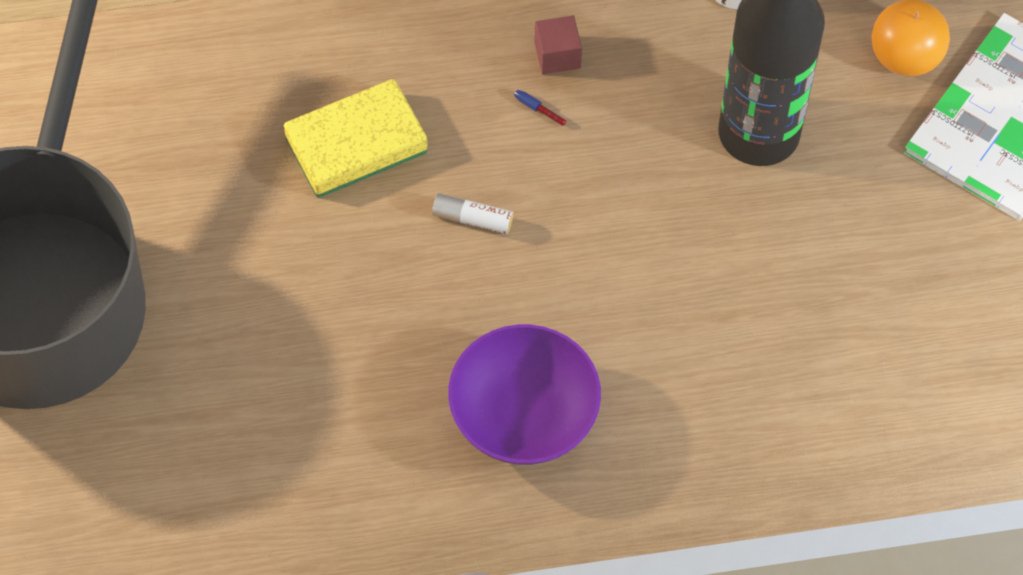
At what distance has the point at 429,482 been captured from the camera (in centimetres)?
225.9

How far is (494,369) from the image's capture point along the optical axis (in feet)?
7.539

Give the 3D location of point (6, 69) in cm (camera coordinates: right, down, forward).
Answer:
(-46.7, -20.1, 244.3)

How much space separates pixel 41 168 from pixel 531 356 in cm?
45.7

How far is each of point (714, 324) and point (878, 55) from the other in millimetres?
308

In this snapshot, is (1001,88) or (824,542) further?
(1001,88)

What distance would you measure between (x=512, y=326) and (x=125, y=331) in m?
0.333

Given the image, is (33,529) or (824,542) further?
(33,529)

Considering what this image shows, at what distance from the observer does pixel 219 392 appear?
2295 mm

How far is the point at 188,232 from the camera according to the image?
2.367 meters

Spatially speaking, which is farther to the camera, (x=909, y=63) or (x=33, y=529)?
(x=909, y=63)

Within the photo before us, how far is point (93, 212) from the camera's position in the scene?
2.340m

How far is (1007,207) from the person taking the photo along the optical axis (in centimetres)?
237.8

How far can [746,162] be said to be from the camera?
2404mm

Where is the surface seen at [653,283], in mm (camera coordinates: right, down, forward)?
(126, -3, 2349)

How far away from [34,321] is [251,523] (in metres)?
0.273

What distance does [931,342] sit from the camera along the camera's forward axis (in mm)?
2326
